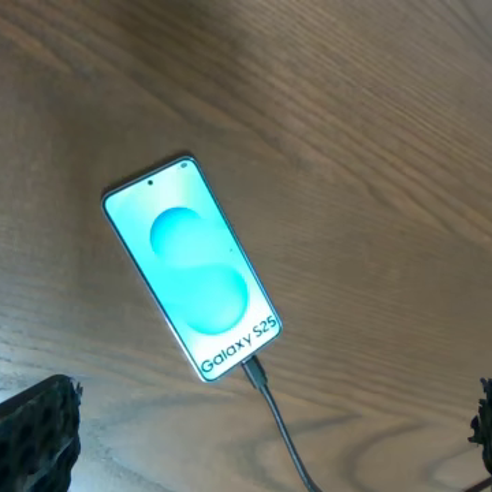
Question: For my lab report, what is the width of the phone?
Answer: Around 67 mm across.

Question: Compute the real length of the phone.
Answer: Probably 144 mm.

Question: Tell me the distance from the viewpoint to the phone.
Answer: I'd estimate 293 mm.

